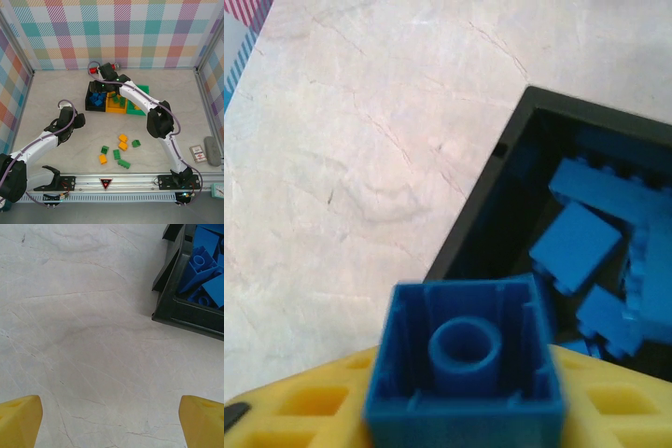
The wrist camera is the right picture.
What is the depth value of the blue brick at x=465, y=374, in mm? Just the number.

70

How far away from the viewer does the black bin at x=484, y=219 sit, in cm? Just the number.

17.8

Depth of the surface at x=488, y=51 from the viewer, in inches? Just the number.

11.2

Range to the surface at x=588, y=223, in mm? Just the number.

189

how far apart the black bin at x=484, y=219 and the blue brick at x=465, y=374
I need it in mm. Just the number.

113

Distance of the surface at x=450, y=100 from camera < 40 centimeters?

Yes

